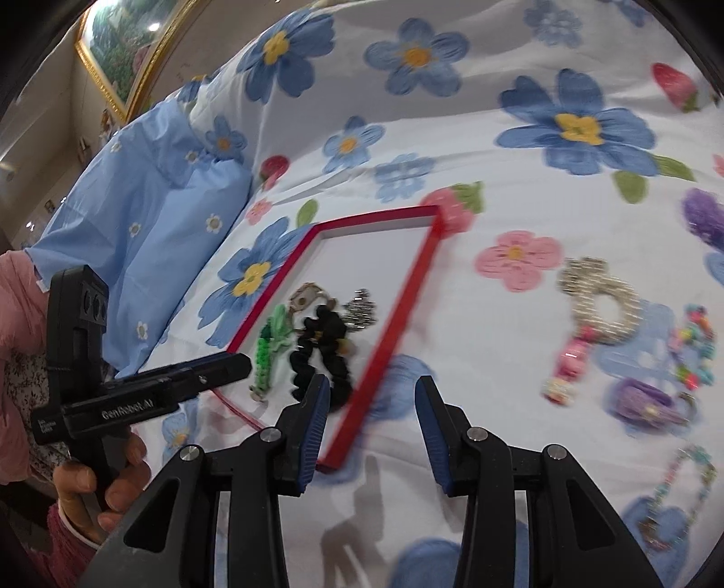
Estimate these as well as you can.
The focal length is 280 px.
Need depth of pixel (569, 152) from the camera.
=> That's 25.8 cm.
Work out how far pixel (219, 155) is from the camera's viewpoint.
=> 64.8 cm from the camera.
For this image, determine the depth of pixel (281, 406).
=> Its depth is about 25.1 cm.
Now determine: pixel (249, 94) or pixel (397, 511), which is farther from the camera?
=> My answer is pixel (249, 94).
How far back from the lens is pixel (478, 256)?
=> About 25.1 cm.
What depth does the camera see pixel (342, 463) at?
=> I'd say 18.1 cm.
